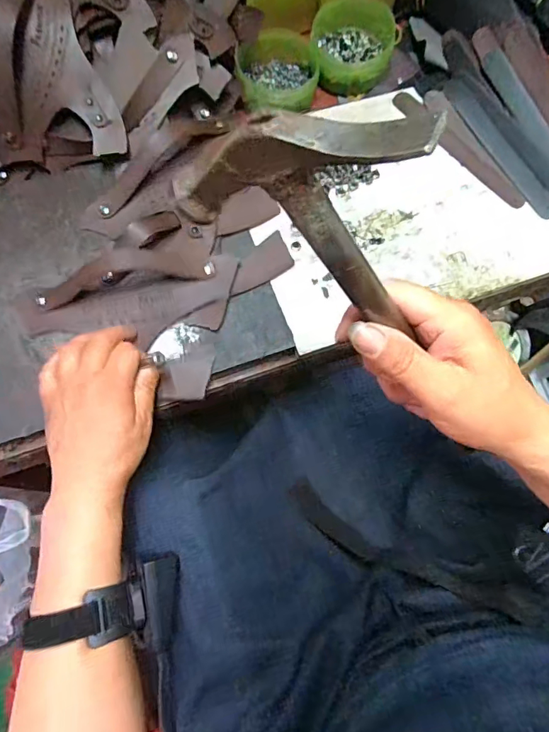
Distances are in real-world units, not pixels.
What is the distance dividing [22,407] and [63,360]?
0.246 ft

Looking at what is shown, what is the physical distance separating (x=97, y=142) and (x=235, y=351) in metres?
0.26

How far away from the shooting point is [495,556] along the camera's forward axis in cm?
41.0

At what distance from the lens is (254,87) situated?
0.55 m

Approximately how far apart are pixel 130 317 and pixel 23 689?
0.983 ft

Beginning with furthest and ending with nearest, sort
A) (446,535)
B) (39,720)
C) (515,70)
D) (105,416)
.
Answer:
(515,70)
(446,535)
(105,416)
(39,720)

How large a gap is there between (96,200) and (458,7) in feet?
1.68

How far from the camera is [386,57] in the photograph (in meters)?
0.56

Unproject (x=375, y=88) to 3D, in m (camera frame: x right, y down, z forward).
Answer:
(0.134, -0.369, 0.601)

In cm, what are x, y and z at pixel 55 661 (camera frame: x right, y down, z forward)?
(-14.5, 19.5, 29.8)

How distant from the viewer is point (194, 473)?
17.07 inches

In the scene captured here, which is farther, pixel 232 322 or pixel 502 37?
pixel 502 37

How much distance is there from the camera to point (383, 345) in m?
0.25

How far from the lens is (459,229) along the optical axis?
1.671ft

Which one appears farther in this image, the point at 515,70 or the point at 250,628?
the point at 515,70

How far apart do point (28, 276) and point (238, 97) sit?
0.33 meters

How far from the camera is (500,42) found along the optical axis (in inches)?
20.61

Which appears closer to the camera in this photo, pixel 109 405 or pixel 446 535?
pixel 109 405

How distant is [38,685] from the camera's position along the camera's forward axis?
0.29 metres

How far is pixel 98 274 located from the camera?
45.2cm

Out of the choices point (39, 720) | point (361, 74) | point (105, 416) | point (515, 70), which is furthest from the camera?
point (361, 74)

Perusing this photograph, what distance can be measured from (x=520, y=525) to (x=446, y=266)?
0.887ft

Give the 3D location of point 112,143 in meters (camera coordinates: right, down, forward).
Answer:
(-0.171, -0.234, 0.476)
